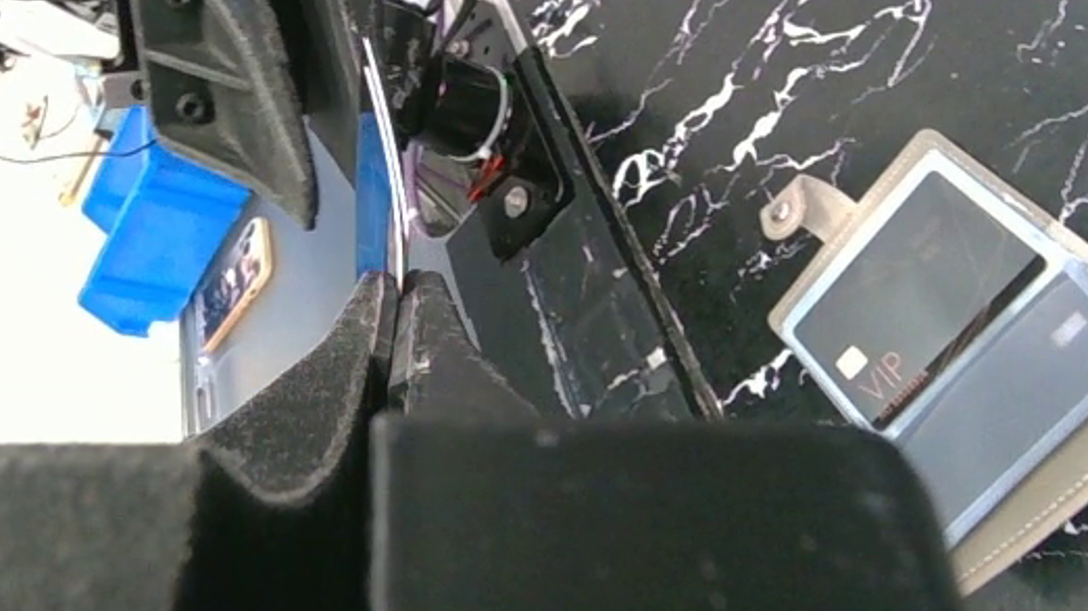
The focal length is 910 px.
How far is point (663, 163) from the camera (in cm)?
46.7
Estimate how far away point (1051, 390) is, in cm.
26.1
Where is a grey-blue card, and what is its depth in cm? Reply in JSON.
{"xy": [1032, 368], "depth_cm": 27.3}
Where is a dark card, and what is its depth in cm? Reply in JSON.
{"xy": [909, 295], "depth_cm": 32.9}
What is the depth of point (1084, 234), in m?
0.299
